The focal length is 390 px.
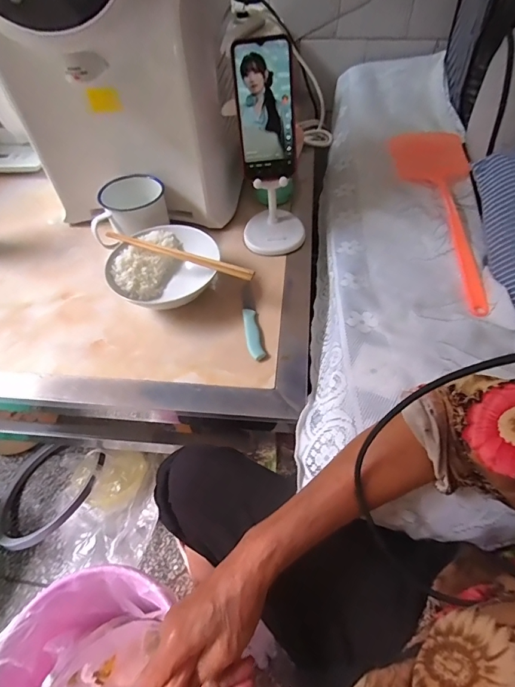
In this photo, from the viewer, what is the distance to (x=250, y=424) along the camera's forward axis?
46.7 cm

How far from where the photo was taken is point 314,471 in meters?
0.408

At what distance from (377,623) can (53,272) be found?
2.087 ft

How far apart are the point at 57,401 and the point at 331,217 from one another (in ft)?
1.664

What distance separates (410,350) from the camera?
0.461 m

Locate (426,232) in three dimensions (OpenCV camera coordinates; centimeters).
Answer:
(26.9, -17.6, 62.6)

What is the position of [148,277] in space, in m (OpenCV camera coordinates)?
(-0.155, -0.094, 0.560)

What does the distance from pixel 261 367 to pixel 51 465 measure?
0.762 meters

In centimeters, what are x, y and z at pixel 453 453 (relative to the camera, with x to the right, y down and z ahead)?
(16.7, 9.4, 33.6)

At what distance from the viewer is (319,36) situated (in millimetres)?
878

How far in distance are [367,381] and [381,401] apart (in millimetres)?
28

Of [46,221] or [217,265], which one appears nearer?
[217,265]

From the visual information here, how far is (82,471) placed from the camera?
0.848 meters

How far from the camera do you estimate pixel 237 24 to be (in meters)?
0.762

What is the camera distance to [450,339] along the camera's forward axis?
472 mm

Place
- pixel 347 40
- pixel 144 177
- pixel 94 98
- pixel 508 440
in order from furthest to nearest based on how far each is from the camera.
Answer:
pixel 347 40 → pixel 144 177 → pixel 94 98 → pixel 508 440

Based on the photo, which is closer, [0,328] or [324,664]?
[324,664]

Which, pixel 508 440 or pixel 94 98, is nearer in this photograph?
pixel 508 440

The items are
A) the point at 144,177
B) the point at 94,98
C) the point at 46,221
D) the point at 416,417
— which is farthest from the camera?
the point at 46,221

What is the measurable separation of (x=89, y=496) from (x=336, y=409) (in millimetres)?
631

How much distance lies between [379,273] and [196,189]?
309 mm

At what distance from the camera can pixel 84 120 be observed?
1.805ft

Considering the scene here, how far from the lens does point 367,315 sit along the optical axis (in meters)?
0.512
